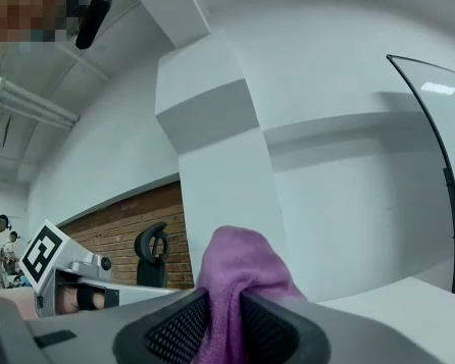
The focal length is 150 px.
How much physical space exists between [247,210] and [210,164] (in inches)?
9.96

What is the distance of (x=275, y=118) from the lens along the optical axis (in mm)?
658

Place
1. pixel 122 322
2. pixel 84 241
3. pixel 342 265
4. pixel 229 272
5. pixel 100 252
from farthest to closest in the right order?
1. pixel 84 241
2. pixel 100 252
3. pixel 342 265
4. pixel 229 272
5. pixel 122 322

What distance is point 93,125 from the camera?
4.116 ft

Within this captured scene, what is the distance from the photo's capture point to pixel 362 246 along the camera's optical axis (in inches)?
21.22

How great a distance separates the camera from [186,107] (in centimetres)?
61.1

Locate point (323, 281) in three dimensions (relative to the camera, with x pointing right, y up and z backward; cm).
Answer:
(45.7, -44.8, -55.2)

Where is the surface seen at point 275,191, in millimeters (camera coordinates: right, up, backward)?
(179, -35, -557)

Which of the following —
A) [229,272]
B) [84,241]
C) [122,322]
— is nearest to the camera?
[122,322]

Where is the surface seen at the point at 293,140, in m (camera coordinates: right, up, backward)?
(0.330, 0.219, -0.754)

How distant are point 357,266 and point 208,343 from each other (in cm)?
81.1

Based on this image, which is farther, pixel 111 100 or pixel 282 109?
pixel 111 100

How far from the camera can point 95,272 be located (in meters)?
0.12

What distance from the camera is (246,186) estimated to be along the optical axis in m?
0.59

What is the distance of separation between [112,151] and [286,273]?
1321 millimetres

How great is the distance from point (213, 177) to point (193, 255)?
345mm

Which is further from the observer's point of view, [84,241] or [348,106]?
[84,241]

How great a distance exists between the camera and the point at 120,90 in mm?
1232

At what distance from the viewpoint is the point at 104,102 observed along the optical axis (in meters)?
1.29

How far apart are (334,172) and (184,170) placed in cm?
70.5

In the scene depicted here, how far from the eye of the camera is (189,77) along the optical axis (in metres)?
0.63

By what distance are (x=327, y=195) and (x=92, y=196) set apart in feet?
5.22

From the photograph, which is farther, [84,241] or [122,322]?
[84,241]
